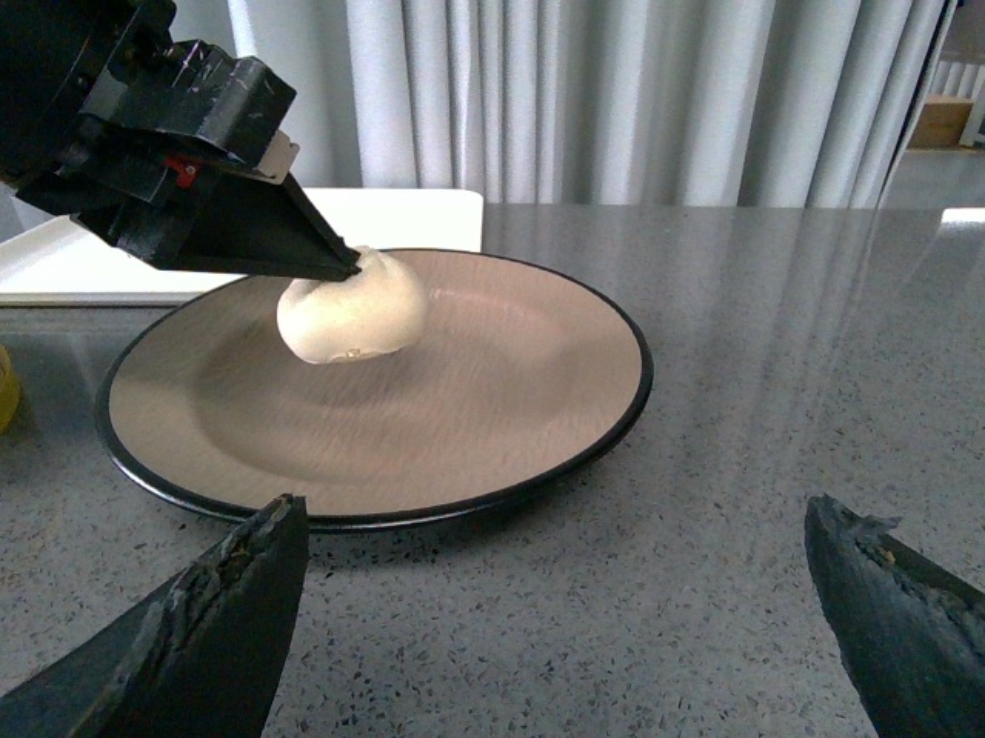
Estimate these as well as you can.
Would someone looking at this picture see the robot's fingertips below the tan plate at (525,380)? yes
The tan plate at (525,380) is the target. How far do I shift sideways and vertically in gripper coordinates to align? 0.7 cm to the right, then 7.7 cm down
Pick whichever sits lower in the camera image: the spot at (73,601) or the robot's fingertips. the spot at (73,601)
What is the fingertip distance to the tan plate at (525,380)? ~19.0 cm
